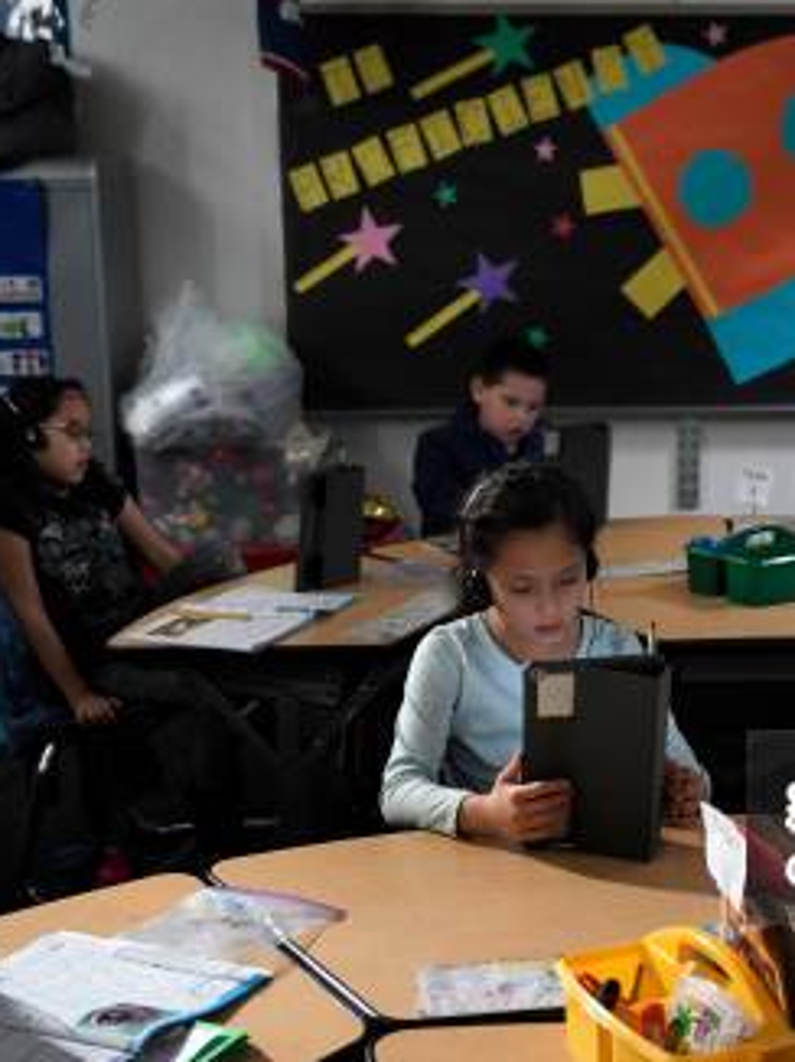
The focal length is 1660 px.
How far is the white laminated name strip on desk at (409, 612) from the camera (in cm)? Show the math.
Edges: (354, 644), (452, 589)
Real size: about 22.2 cm
Apparent size = sqrt((452 - 354)^2 + (644 - 589)^2) = 112 px
Distance from the camera = focal length * real size / apparent size = 1660 * 22.2 / 112 = 329.0 cm
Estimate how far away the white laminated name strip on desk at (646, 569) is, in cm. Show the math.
Edges: (598, 572), (685, 567)
Real size: about 19.8 cm
Apparent size = sqrt((685 - 598)^2 + (572 - 567)^2) = 87 px
Distance from the camera = focal length * real size / apparent size = 1660 * 19.8 / 87 = 377.8 cm
